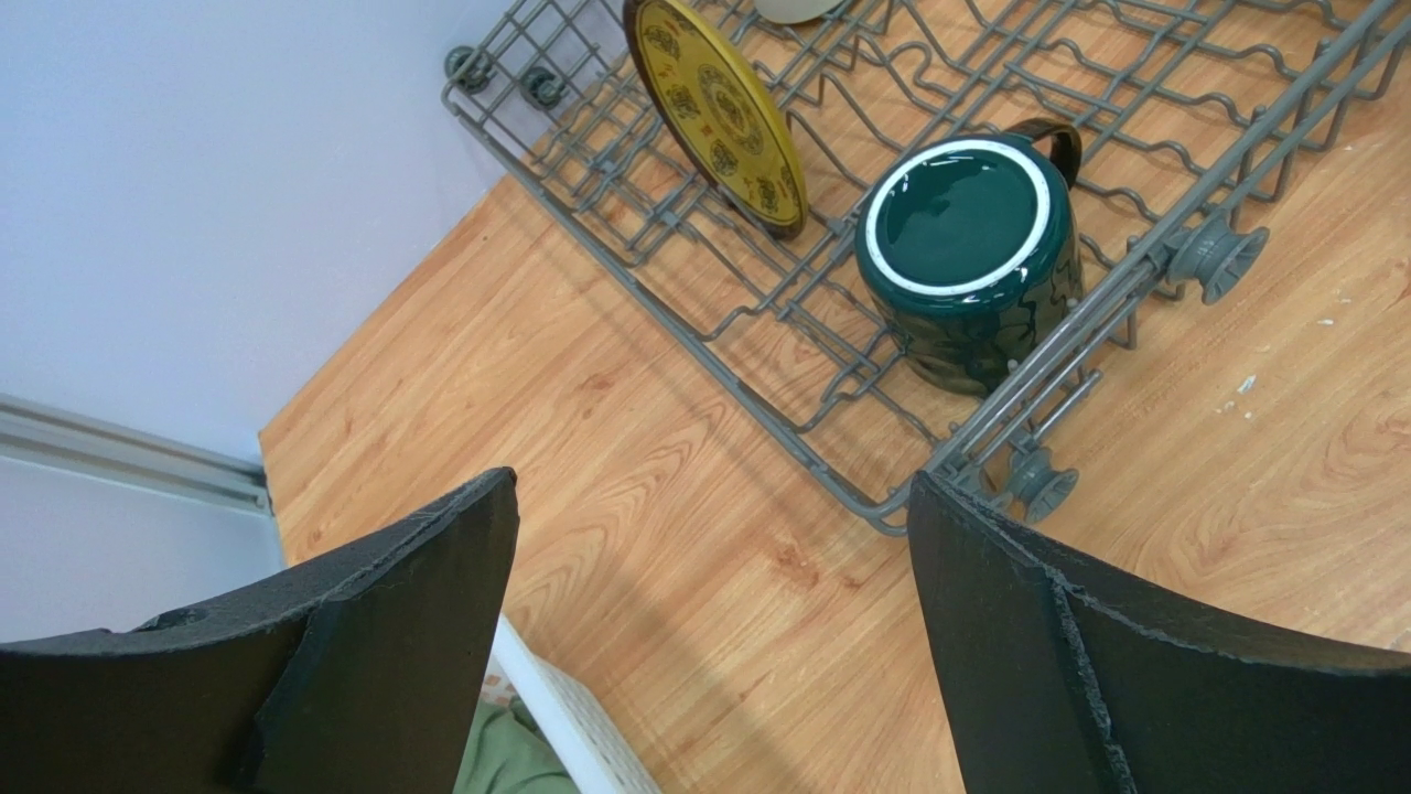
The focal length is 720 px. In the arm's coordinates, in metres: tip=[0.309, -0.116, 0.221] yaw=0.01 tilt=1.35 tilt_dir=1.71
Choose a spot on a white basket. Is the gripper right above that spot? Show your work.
White basket: pixel (526, 679)
Going straight down, the gripper lands at: (946, 628)
Gap right in the picture ≈ -0.140 m
Gap up in the picture ≈ -0.026 m
Picture right, in the arm's axes = (cos(yaw), sin(yaw)) = (cos(0.01), sin(0.01)) = (1.000, 0.010)
Picture up, in the arm's axes = (-sin(yaw), cos(yaw)) = (-0.010, 1.000)
Move = gap right × picture right + gap up × picture up = -0.140 × (1.000, 0.010) + (-0.026) × (-0.010, 1.000) = (-0.140, -0.027) m
Goal = tip + move = (0.309, -0.116) + (-0.140, -0.027) = (0.169, -0.143) m
Distance to move = √((-0.140)² + (-0.027)²) = 0.143 m
Lined up (within 0.02 m)? 0.143 ≥ 0.02, so no
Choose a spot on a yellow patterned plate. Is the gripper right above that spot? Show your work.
Yellow patterned plate: pixel (708, 92)
Going straight down, the gripper lands at: (946, 628)
Gap right in the picture ≈ -0.066 m
Gap up in the picture ≈ 0.264 m
Picture right, in the arm's axes = (cos(yaw), sin(yaw)) = (cos(0.01), sin(0.01)) = (1.000, 0.010)
Picture up, in the arm's axes = (-sin(yaw), cos(yaw)) = (-0.010, 1.000)
Move = gap right × picture right + gap up × picture up = -0.066 × (1.000, 0.010) + 0.264 × (-0.010, 1.000) = (-0.069, 0.263) m
Goal = tip + move = (0.309, -0.116) + (-0.069, 0.263) = (0.240, 0.147) m
Distance to move = √((-0.069)² + 0.263²) = 0.272 m
Lined up (within 0.02 m)? 0.272 ≥ 0.02, so no
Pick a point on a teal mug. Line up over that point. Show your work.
Teal mug: pixel (967, 229)
Going straight down, the gripper lands at: (946, 628)
Gap right in the picture ≈ 0.047 m
Gap up in the picture ≈ 0.132 m
Picture right, in the arm's axes = (cos(yaw), sin(yaw)) = (cos(0.01), sin(0.01)) = (1.000, 0.010)
Picture up, in the arm's axes = (-sin(yaw), cos(yaw)) = (-0.010, 1.000)
Move = gap right × picture right + gap up × picture up = 0.047 × (1.000, 0.010) + 0.132 × (-0.010, 1.000) = (0.046, 0.132) m
Goal = tip + move = (0.309, -0.116) + (0.046, 0.132) = (0.355, 0.016) m
Distance to move = √(0.046² + 0.132²) = 0.140 m
Lined up to begin with (within 0.02 m)? 0.140 ≥ 0.02, so no
